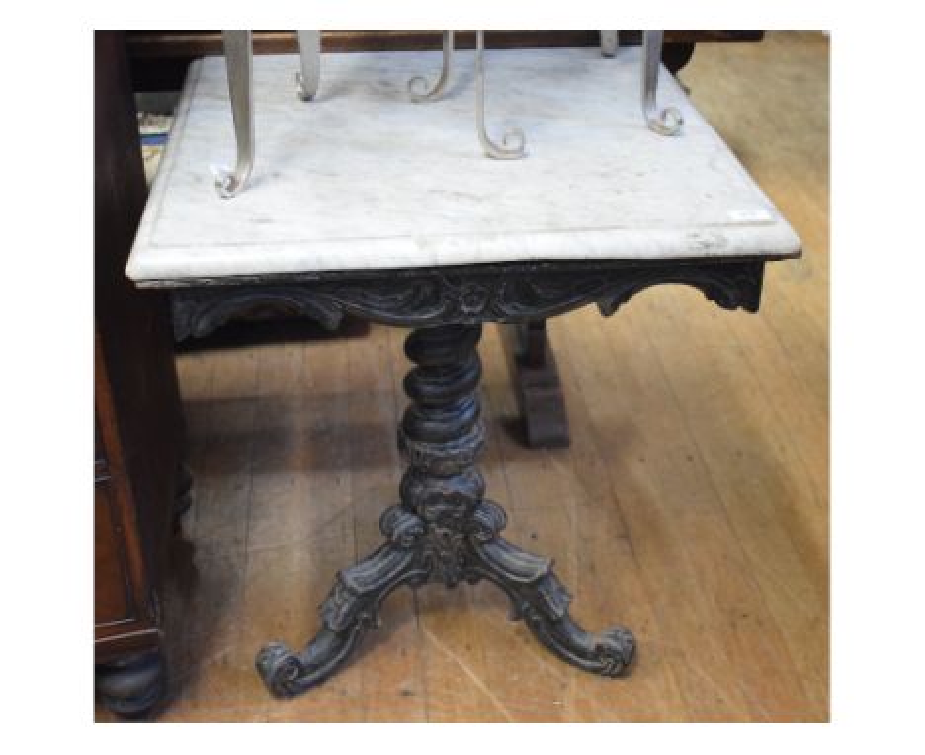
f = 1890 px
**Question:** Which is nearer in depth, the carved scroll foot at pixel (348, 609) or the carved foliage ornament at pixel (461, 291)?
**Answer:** The carved foliage ornament.

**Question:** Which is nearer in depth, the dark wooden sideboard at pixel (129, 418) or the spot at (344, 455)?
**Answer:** The dark wooden sideboard at pixel (129, 418).

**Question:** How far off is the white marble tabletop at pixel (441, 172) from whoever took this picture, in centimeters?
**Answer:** 192.5 centimeters.

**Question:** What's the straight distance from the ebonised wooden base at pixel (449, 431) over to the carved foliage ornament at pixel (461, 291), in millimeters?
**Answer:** 266 millimeters.

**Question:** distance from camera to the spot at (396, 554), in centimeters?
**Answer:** 217.6 centimeters.

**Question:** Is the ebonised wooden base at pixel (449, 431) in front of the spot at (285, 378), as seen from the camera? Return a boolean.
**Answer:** True

